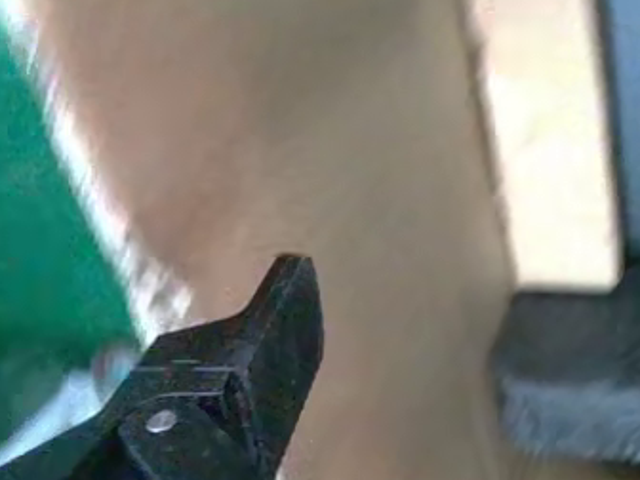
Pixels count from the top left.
depth order the spot at pixel (551, 336) vs the spot at pixel (406, 347) - farther	the spot at pixel (551, 336)
spatial distance the spot at pixel (233, 0) to the spot at pixel (551, 336)	246 mm
how much farther the spot at pixel (505, 103) is than the spot at pixel (233, 0)	152 mm
estimated depth of the spot at pixel (458, 174)	357 mm
camera range to the spot at pixel (185, 39)	209 mm
